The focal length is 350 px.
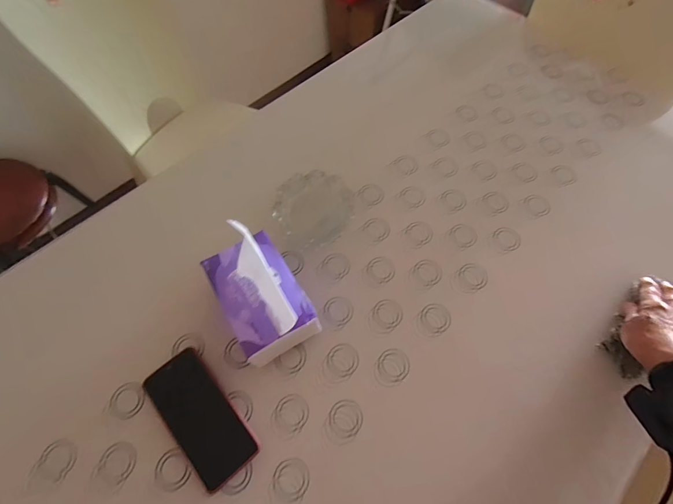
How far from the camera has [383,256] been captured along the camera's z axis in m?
0.559

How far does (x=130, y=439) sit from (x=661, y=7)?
1196 mm

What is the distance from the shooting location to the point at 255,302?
1.429 feet

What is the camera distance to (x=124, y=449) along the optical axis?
43.4cm

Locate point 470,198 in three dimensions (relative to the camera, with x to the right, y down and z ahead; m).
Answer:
(0.235, -0.094, 0.612)

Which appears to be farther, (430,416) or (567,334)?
(430,416)

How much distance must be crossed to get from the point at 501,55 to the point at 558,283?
0.548m

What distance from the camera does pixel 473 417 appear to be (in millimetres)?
583

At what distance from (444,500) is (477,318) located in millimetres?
287

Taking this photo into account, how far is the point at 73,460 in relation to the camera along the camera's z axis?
426 millimetres

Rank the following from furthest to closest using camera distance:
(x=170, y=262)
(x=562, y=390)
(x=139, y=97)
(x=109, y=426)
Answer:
(x=139, y=97) > (x=170, y=262) > (x=562, y=390) > (x=109, y=426)

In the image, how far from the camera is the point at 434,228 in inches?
22.95

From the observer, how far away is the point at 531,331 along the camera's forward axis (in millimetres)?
565

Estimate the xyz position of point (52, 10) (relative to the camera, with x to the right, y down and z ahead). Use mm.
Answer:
(-585, -498, 721)

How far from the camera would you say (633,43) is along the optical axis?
0.767 meters

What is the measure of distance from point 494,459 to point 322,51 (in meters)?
1.531

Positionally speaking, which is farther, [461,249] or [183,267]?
[183,267]

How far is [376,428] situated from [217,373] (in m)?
0.286

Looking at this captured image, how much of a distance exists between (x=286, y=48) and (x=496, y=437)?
1476 millimetres

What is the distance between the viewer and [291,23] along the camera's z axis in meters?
1.369

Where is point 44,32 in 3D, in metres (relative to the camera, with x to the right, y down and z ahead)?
(-0.600, -0.451, 0.718)

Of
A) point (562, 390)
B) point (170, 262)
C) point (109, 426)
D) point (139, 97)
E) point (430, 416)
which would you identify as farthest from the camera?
point (139, 97)

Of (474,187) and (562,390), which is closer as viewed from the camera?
(562,390)
